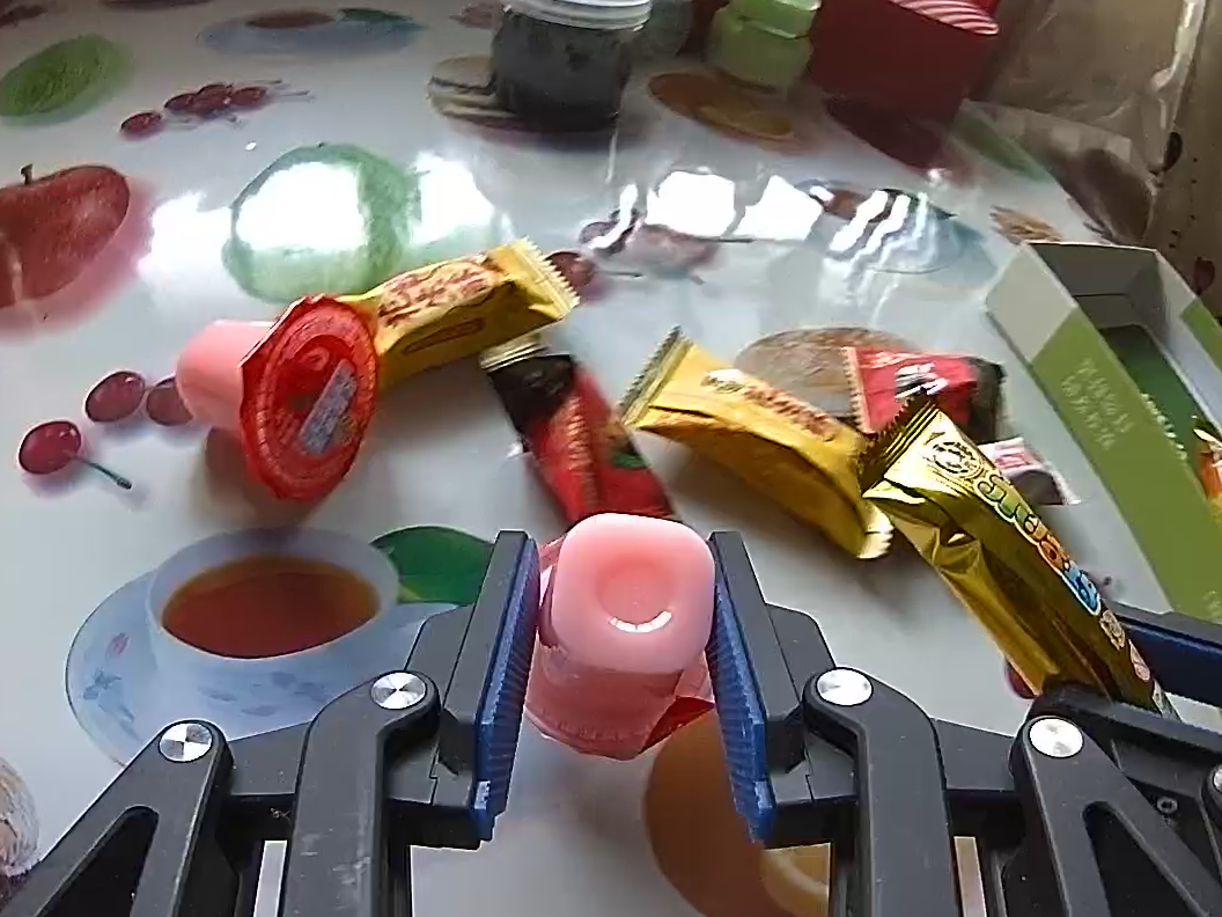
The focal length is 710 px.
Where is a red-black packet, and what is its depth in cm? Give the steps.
Pixel: (582, 438)
Endpoints: (530, 465), (613, 412)
Size in the image = sqrt((613 - 530)^2 + (465 - 412)^2) = 98 px
Actual size ≈ 2.5 cm
Depth = focal length * actual size / size in the image = 710 * 2.5 / 98 = 18.1 cm
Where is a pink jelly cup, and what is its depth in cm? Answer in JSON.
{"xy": [625, 646], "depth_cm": 9.8}
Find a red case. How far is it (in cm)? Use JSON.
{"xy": [883, 15], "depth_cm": 37.2}
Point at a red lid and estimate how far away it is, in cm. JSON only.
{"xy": [299, 397], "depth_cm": 14.9}
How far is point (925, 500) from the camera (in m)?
0.130
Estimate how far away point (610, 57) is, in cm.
29.7
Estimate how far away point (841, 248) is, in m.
0.288
